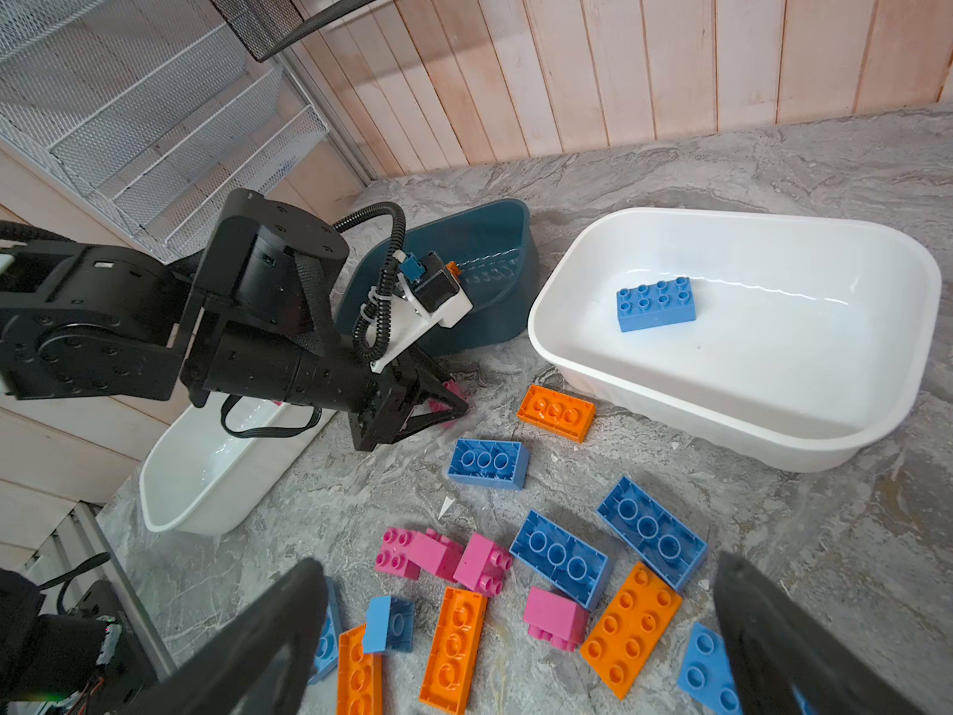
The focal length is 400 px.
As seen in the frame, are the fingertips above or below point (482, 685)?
above

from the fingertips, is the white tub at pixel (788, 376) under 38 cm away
yes

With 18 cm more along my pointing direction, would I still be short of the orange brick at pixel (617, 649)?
no

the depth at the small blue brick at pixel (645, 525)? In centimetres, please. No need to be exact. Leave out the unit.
26

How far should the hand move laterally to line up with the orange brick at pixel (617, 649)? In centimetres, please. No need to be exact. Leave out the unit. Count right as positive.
+6

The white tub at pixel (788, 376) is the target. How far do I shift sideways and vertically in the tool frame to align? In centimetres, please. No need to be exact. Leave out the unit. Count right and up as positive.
[+20, -6]

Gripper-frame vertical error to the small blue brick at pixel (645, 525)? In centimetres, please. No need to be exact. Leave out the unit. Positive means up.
-13

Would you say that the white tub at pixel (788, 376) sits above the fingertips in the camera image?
yes

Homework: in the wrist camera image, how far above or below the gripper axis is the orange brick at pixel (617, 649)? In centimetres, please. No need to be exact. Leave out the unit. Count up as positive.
-17

